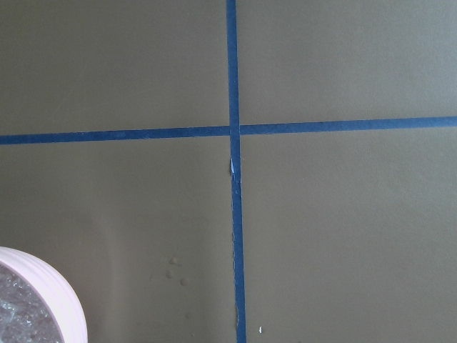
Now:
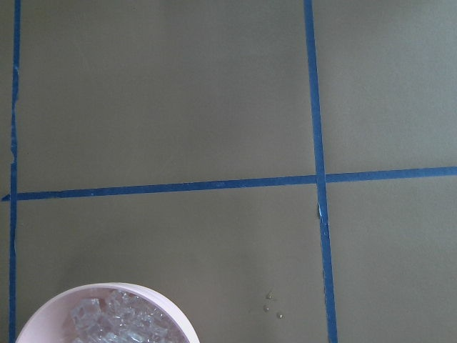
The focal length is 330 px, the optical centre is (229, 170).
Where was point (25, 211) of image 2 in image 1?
out of view
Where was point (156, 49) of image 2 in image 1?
out of view
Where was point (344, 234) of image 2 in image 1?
[257, 193]
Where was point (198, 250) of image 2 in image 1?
[94, 210]
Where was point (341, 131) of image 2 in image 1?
[260, 75]
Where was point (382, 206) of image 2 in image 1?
[300, 162]
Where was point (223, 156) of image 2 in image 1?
[124, 102]
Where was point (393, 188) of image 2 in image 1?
[313, 142]
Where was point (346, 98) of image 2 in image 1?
[267, 37]
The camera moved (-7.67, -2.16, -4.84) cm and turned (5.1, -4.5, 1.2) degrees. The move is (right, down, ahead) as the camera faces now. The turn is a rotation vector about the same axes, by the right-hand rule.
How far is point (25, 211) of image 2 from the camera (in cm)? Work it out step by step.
Match in image 1: out of view, so can't triangulate
Depth ≈ 44.0 cm
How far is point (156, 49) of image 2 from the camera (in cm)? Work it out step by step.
Match in image 1: out of view, so can't triangulate
Depth ≈ 43.5 cm
